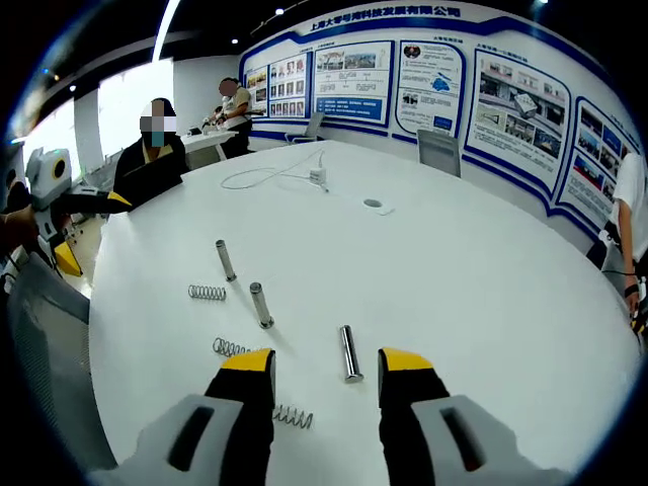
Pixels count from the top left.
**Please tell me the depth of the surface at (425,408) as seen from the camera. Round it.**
5 centimetres

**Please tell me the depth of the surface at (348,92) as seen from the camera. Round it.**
201 centimetres

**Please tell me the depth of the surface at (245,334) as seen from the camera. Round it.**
20 centimetres

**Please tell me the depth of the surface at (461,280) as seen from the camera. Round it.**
27 centimetres

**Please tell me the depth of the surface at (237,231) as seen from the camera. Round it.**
35 centimetres

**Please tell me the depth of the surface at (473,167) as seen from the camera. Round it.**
151 centimetres

